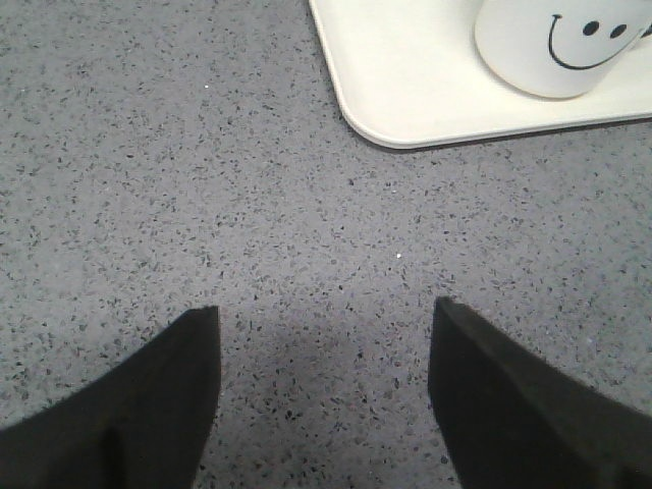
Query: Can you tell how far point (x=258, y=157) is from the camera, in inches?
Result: The camera is 10.6 in from point (x=258, y=157).
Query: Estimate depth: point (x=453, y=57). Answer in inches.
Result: Roughly 12.5 in.
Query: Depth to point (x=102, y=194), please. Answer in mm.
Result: I'd estimate 247 mm.
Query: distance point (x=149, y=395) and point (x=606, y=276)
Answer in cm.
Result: Around 25.6 cm, point to point.
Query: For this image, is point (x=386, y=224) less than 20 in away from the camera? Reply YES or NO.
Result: YES
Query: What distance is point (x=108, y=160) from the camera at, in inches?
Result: Approximately 10.1 in.
